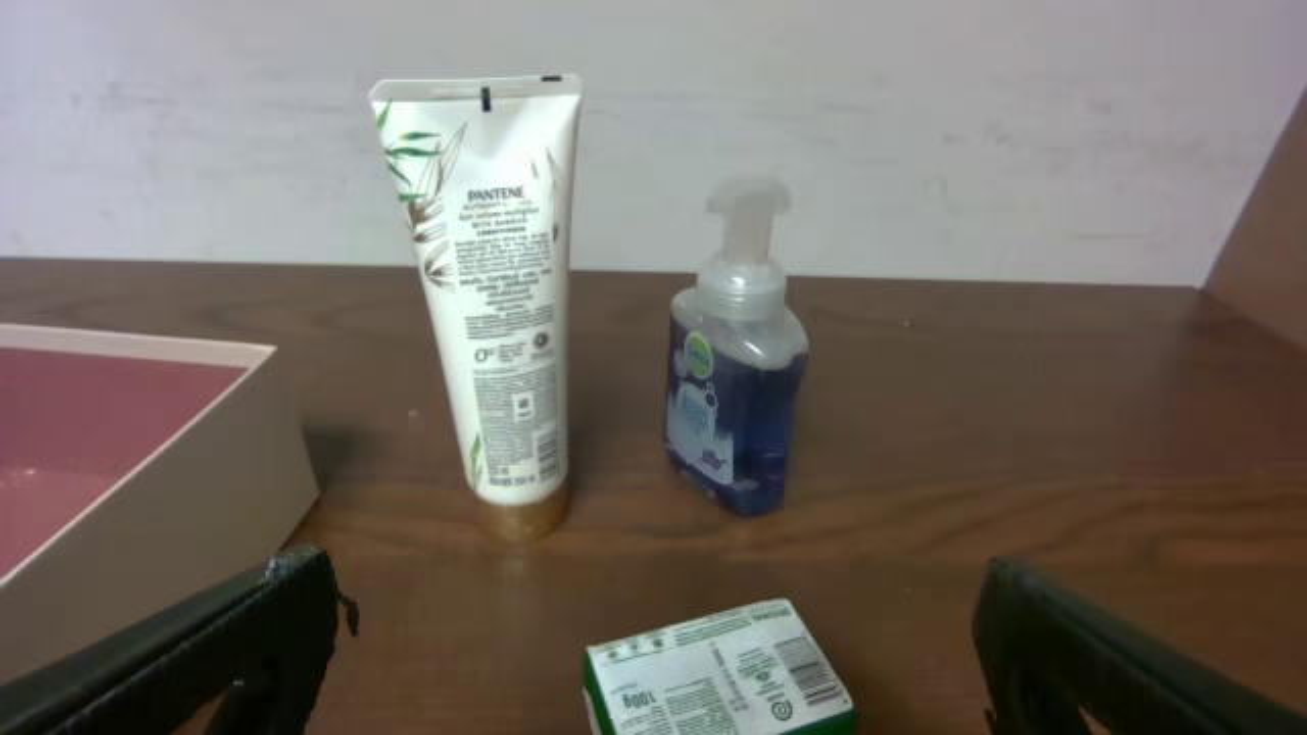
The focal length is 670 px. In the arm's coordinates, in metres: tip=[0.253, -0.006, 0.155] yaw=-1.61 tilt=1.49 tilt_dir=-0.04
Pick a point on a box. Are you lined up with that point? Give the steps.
Box: at (160, 491)
Where the gripper would land if it went straight down: below the picture
Error right in the picture ≈ -0.179 m
Error up in the picture ≈ 0.117 m
Picture right, in the arm's axes = (cos(yaw), sin(yaw)) = (cos(-1.61), sin(-1.61)) = (-0.039, -0.999)
Picture up, in the arm's axes = (-sin(yaw), cos(yaw)) = (0.999, -0.039)
Move = error right × picture right + error up × picture up = -0.179 × (-0.039, -0.999) + 0.117 × (0.999, -0.039) = (0.124, 0.174) m
Target = tip + move = (0.253, -0.006) + (0.124, 0.174) = (0.377, 0.168) m
Distance to move = √(0.124² + 0.174²) = 0.214 m
Lined up (within 0.02 m)? 0.214 ≥ 0.02, so no
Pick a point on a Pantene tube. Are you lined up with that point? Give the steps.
Pantene tube: at (478, 133)
Where the gripper would land if it went straight down: below the picture
Error right in the picture ≈ -0.063 m
Error up in the picture ≈ 0.188 m
Picture right, in the arm's axes = (cos(yaw), sin(yaw)) = (cos(-1.61), sin(-1.61)) = (-0.039, -0.999)
Picture up, in the arm's axes = (-sin(yaw), cos(yaw)) = (0.999, -0.039)
Move = error right × picture right + error up × picture up = -0.063 × (-0.039, -0.999) + 0.188 × (0.999, -0.039) = (0.190, 0.056) m
Target = tip + move = (0.253, -0.006) + (0.190, 0.056) = (0.443, 0.050) m
Distance to move = √(0.190² + 0.056²) = 0.198 m
Lined up (within 0.02 m)? 0.198 ≥ 0.02, so no
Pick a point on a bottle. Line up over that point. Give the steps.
Bottle: at (738, 354)
Where the gripper would land if it went straight down: below the picture
Error right in the picture ≈ 0.039 m
Error up in the picture ≈ 0.204 m
Picture right, in the arm's axes = (cos(yaw), sin(yaw)) = (cos(-1.61), sin(-1.61)) = (-0.039, -0.999)
Picture up, in the arm's axes = (-sin(yaw), cos(yaw)) = (0.999, -0.039)
Move = error right × picture right + error up × picture up = 0.039 × (-0.039, -0.999) + 0.204 × (0.999, -0.039) = (0.202, -0.047) m
Target = tip + move = (0.253, -0.006) + (0.202, -0.047) = (0.455, -0.053) m
Distance to move = √(0.202² + (-0.047)²) = 0.207 m
Lined up before the move (within 0.02 m)? 0.207 ≥ 0.02, so no
